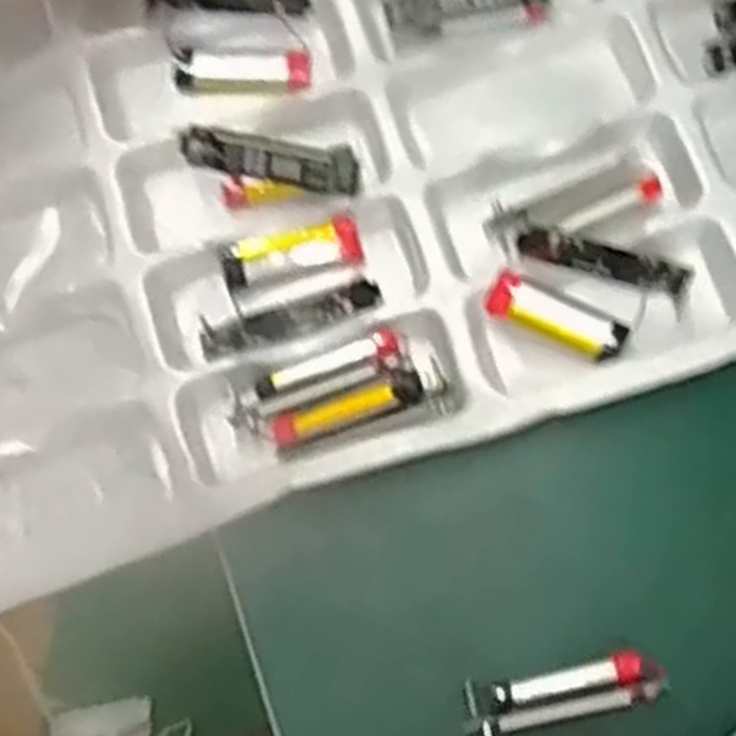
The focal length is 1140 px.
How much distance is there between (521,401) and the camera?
1.345 feet

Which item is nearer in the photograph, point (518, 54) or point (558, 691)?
point (558, 691)

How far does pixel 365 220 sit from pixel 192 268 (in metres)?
0.069

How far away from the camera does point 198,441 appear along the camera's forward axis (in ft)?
1.421

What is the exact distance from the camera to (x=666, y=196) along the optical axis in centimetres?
43.5

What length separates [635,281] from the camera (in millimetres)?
427

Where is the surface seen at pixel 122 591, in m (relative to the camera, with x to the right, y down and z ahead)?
(-0.244, 0.222, 1.184)

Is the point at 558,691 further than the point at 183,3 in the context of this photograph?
No

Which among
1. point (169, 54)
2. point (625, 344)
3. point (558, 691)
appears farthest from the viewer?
point (169, 54)

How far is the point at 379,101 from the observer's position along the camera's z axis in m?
0.454

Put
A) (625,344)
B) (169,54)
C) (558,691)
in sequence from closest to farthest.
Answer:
(558,691)
(625,344)
(169,54)

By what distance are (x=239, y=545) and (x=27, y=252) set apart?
17.10 inches

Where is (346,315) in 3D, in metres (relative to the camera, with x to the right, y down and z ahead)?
(-0.008, -0.021, 0.437)

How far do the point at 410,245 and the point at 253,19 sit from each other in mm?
120

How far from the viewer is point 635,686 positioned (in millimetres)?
387

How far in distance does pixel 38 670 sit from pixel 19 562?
803 mm

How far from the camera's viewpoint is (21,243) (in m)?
0.470

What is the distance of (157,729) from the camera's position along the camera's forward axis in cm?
114.5

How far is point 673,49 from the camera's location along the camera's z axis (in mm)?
455

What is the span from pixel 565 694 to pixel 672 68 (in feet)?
0.791

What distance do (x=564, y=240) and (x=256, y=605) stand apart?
0.513 metres

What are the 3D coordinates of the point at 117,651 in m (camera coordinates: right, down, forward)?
(-0.244, 0.277, 1.170)
